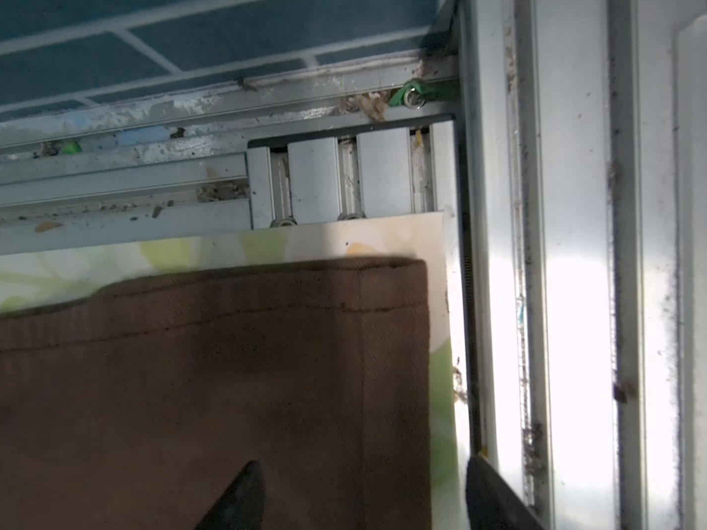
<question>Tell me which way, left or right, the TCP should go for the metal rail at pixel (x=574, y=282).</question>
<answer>right</answer>
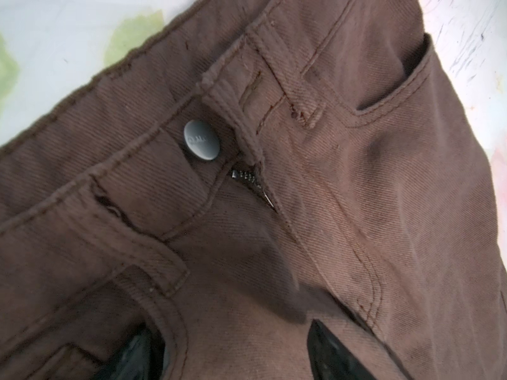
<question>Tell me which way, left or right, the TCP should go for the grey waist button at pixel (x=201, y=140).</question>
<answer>left</answer>
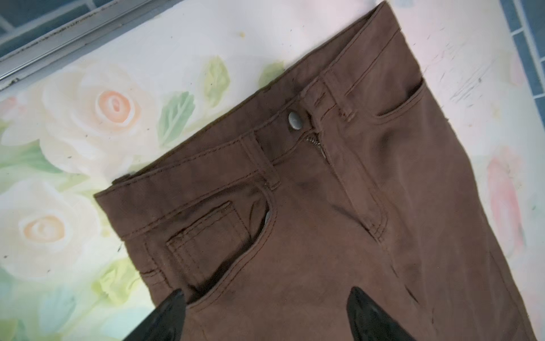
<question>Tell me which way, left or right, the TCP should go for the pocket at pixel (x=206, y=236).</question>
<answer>left</answer>
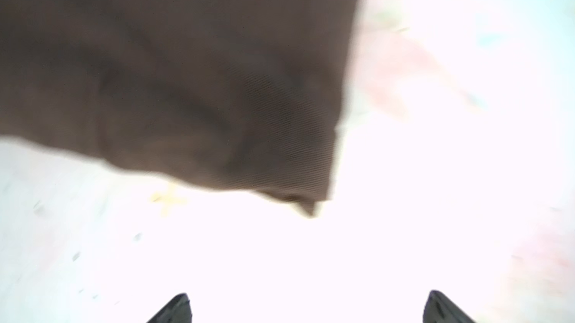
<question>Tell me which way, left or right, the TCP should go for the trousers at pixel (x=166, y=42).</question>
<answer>left</answer>
